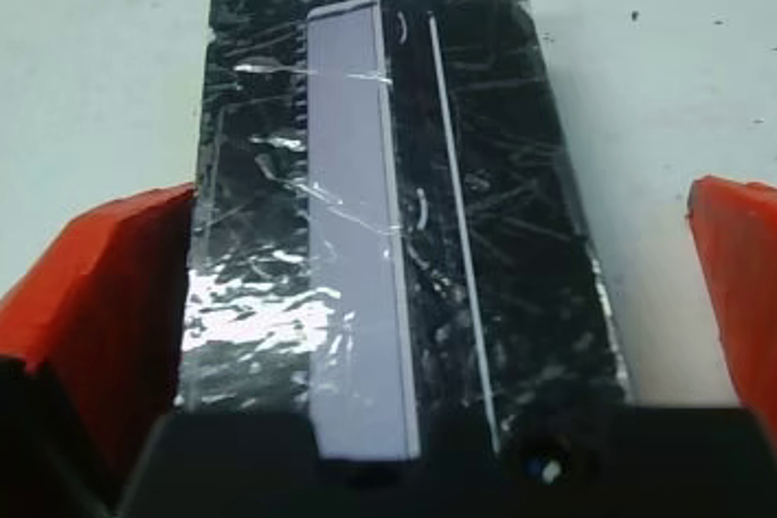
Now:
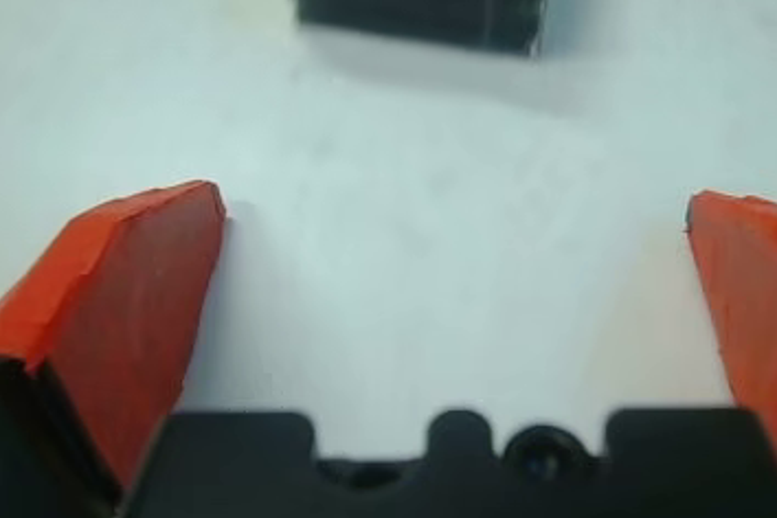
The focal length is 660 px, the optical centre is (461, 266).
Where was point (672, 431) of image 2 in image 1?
on the gripper
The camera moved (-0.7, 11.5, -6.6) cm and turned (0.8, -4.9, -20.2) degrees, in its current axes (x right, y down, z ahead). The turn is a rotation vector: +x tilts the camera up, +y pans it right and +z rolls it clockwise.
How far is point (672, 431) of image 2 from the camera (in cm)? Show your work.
Same point in image 1: it moves with the camera, so can't triangulate
Depth ~ 5.8 cm
